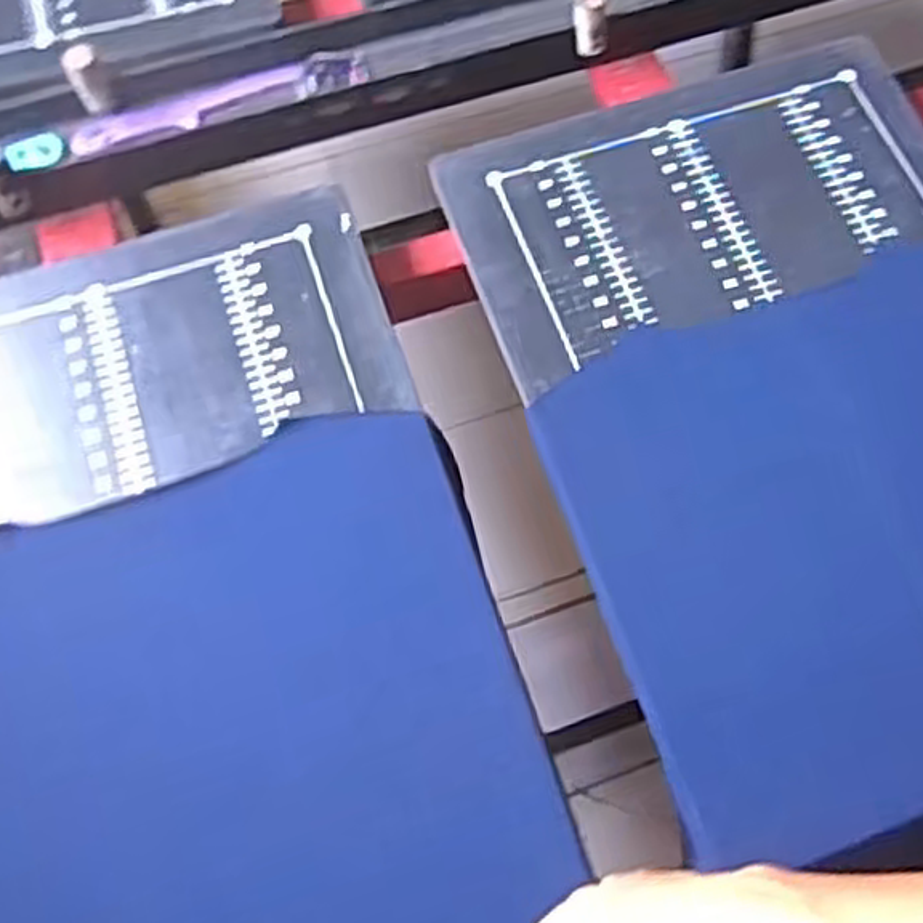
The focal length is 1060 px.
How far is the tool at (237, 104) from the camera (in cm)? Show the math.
Edge pixels: (68, 143), (365, 62)
Real size across the view: about 25.9 cm
Size in the image = sqrt((365 - 68)^2 + (143 - 62)^2) = 308 px
Depth = focal length * real size / size in the image = 1060 * 25.9 / 308 = 89.1 cm
